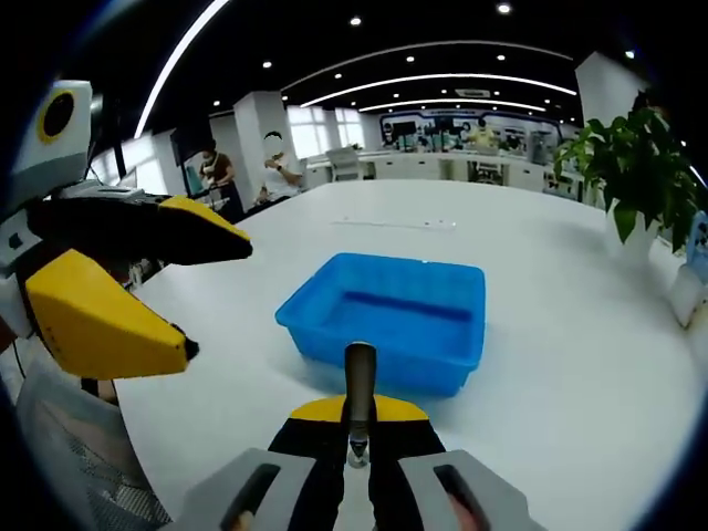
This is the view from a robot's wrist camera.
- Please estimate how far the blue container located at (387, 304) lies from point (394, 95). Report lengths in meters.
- They're about 6.343 m apart.
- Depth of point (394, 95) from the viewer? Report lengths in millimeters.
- Point (394, 95) sits about 4433 mm away.
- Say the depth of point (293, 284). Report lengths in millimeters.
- About 339 mm from the camera.
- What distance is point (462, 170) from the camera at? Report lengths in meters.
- It's roughly 3.848 m from the lens.
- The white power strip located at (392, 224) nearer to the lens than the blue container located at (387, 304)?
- No
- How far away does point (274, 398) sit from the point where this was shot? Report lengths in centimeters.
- Roughly 18.1 cm from the viewpoint.
